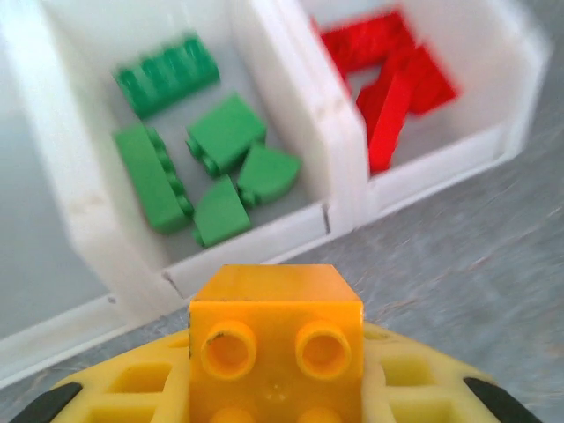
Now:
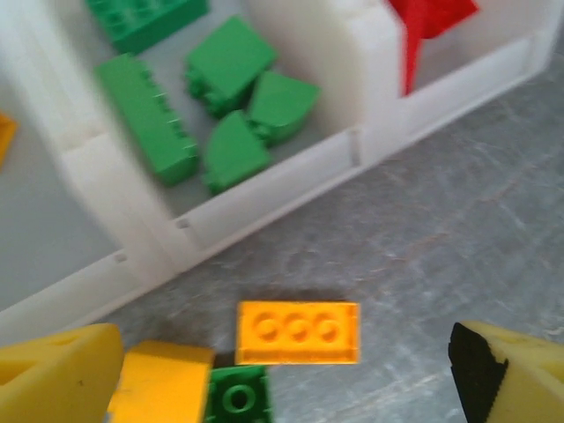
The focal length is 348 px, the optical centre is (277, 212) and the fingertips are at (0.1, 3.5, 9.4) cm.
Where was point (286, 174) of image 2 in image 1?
[261, 239]
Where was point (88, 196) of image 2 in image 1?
[86, 251]
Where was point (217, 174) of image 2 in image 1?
[202, 233]
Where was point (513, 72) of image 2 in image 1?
[486, 157]
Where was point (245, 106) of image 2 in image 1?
[238, 170]
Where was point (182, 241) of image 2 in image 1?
[165, 289]
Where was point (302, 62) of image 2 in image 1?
[290, 136]
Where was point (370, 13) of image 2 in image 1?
[337, 113]
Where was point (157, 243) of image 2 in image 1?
[142, 290]
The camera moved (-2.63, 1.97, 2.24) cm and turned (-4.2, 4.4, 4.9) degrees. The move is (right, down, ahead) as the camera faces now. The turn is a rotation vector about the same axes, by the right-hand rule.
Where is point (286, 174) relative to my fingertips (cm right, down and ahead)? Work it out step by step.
In image 1: (261, 239)
Lens distortion: small
Corrected for the turn = (261, 239) rotated by (4.2, -4.4, -4.9) degrees = (235, 216)
Parallax in x = 235 - 286 = -51 px
Pixels from centre = 235 - 277 = -42 px
Depth = (focal length * move right - pixels from centre * move ahead) / parallax = (348 * (-2.63) - (-42) * 2.24) / (-51) = (-915.24 - (-94.08)) / (-51) = -821.16 / (-51) = 16.1 cm
Right of the camera = (x - centre x) * depth / focal length = (286 - 277) * 16.1 / 348 = 0.4 cm
Down from the camera = (y - centre y) * depth / focal length = (174 - 212) * 16.1 / 348 = -1.8 cm
Offset = (right, down, depth) - fingertips = (0.4, -1.8, 16.1) - (0.1, 3.5, 9.4) = (0.3, -5.3, 6.7) cm
Would closing now pinch that exact spot? no
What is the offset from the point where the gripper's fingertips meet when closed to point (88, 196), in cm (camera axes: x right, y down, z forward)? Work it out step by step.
In image 1: (86, 251)
Lens distortion: small
Corrected for the turn = (86, 251) rotated by (4.2, -4.4, -4.9) degrees = (54, 244)
Parallax in y = 244 - 196 = 48 px
Pixels from centre = 244 - 212 = 32 px
Depth = (focal length * move down - pixels from centre * move ahead) / parallax = (348 * 1.97 - 32 * 2.24) / 48 = (685.56 - 71.68) / 48 = 613.88 / 48 = 12.8 cm
Right of the camera = (x - centre x) * depth / focal length = (88 - 277) * 12.8 / 348 = -7.0 cm
Down from the camera = (y - centre y) * depth / focal length = (196 - 212) * 12.8 / 348 = -0.6 cm
Offset = (right, down, depth) - fingertips = (-7.0, -0.6, 12.8) - (0.1, 3.5, 9.4) = (-7.1, -4.1, 3.4) cm
Would closing now pinch that exact spot? no
